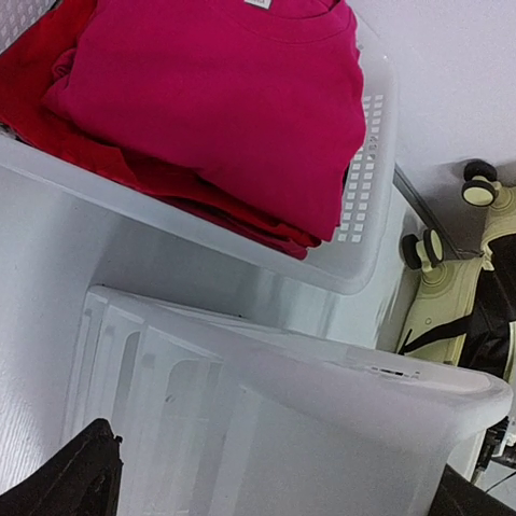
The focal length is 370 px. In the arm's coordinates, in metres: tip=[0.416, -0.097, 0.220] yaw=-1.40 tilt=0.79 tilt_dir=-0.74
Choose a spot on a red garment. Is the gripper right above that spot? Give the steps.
Red garment: pixel (15, 81)
Going straight down, the gripper lands at: (245, 442)
Error right in the picture ~ -0.058 m
Error up in the picture ~ 0.150 m
Picture right, in the arm's axes = (cos(yaw), sin(yaw)) = (cos(-1.40), sin(-1.40)) = (0.170, -0.985)
Picture up, in the arm's axes = (-sin(yaw), cos(yaw)) = (0.985, 0.170)
Move = error right * picture right + error up * picture up = -0.058 * (0.170, -0.985) + 0.150 * (0.985, 0.170) = (0.138, 0.083) m
Target = tip + move = (0.416, -0.097) + (0.138, 0.083) = (0.554, -0.014) m
Distance to move = sqrt(0.138**2 + 0.083**2) = 0.161 m
Lined up (within 0.02 m)? 0.161 >= 0.02, so no
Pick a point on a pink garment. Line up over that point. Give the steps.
Pink garment: pixel (238, 92)
Going straight down, the gripper lands at: (245, 442)
Error right in the picture ~ 0.076 m
Error up in the picture ~ 0.157 m
Picture right, in the arm's axes = (cos(yaw), sin(yaw)) = (cos(-1.40), sin(-1.40)) = (0.170, -0.985)
Picture up, in the arm's axes = (-sin(yaw), cos(yaw)) = (0.985, 0.170)
Move = error right * picture right + error up * picture up = 0.076 * (0.170, -0.985) + 0.157 * (0.985, 0.170) = (0.168, -0.048) m
Target = tip + move = (0.416, -0.097) + (0.168, -0.048) = (0.584, -0.145) m
Distance to move = sqrt(0.168**2 + (-0.048)**2) = 0.175 m
Lined up to begin with (within 0.02 m)? 0.175 >= 0.02, so no
